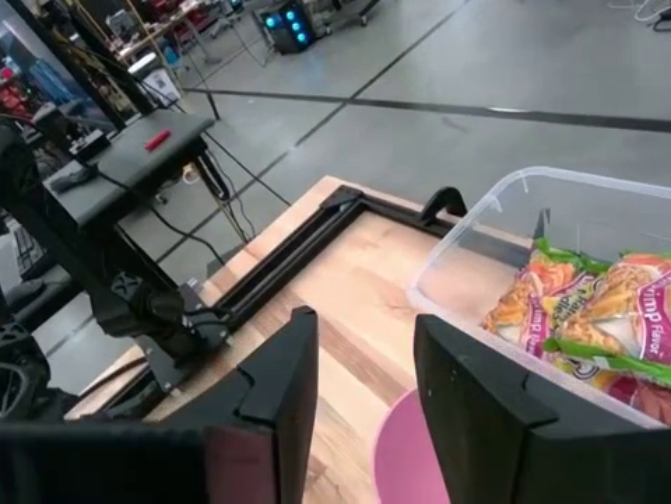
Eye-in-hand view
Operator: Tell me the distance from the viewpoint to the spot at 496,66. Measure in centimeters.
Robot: approximately 283.9 centimeters
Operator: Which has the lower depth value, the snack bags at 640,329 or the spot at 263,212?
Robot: the snack bags at 640,329
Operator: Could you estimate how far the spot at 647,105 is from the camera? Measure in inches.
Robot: approximately 78.4 inches
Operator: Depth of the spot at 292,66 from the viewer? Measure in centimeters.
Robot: approximately 478.6 centimeters
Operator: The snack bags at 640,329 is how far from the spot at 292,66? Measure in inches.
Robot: approximately 195.0 inches
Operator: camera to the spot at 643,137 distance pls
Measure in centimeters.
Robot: approximately 186.8 centimeters
